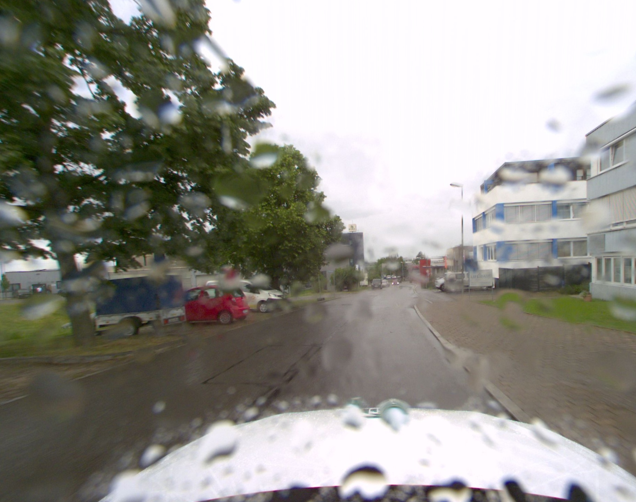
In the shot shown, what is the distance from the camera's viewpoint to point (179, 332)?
11607 mm

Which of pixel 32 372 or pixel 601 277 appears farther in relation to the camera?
pixel 601 277

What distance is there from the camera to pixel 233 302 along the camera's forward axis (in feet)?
44.6

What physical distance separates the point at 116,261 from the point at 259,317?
662cm

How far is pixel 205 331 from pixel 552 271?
23641mm

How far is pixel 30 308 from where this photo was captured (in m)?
51.1

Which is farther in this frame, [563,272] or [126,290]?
[563,272]

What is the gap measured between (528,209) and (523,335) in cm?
2388

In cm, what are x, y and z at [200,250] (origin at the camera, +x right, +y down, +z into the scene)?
(-381, 5, 1205)

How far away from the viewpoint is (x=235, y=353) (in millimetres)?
7621

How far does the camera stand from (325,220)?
22235mm

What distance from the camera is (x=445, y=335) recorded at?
27.4ft

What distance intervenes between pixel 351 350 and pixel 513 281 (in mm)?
21353

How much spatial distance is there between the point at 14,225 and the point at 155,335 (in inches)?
162

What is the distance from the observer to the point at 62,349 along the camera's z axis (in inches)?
341

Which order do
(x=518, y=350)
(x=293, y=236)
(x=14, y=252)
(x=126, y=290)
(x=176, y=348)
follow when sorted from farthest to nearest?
1. (x=293, y=236)
2. (x=126, y=290)
3. (x=14, y=252)
4. (x=176, y=348)
5. (x=518, y=350)

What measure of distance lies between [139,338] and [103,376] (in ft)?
14.2

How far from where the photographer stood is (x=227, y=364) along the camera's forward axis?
6643mm

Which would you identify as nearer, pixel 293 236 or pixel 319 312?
pixel 319 312

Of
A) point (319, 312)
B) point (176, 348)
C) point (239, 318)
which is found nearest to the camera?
point (176, 348)

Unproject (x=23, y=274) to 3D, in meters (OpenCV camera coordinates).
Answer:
(-55.90, 5.01, 75.15)

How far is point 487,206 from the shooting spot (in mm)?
30482

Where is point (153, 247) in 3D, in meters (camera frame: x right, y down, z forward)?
(-4.24, -0.04, 9.80)
